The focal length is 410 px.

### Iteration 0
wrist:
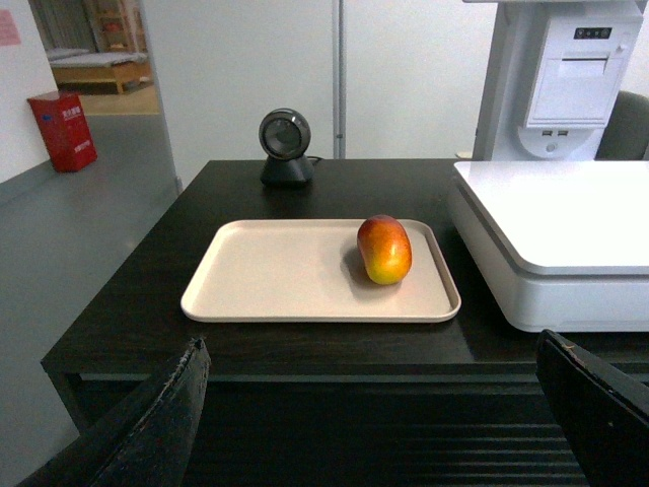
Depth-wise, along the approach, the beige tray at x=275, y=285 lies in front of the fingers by 0.321 m.
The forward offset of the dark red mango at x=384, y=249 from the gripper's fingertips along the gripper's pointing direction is 0.320 m.

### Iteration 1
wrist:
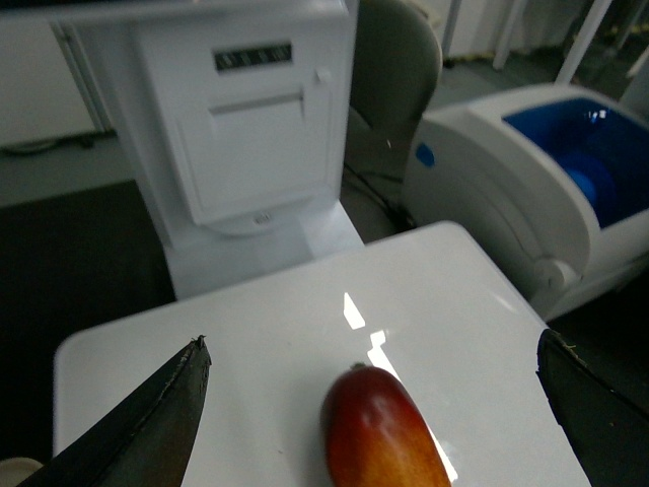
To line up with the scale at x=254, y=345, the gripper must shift left.
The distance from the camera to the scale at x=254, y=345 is 0.326 m.
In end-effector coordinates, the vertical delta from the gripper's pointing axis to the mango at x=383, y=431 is 0.124 m down.
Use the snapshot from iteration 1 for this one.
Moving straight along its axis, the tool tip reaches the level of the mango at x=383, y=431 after 0.065 m.
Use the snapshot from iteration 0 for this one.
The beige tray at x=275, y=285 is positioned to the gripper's left.
